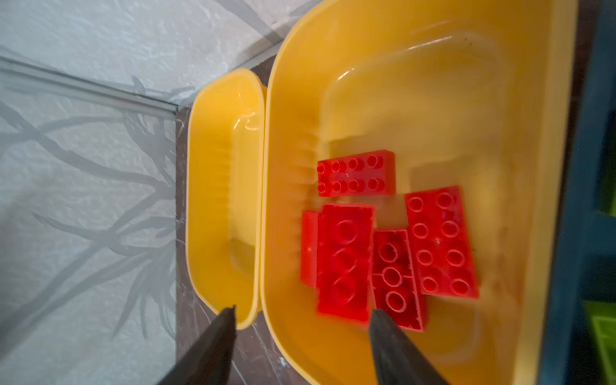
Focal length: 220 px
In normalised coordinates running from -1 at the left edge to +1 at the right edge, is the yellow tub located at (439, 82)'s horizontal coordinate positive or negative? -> Positive.
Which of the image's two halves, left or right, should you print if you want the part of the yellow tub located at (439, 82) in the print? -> Right.
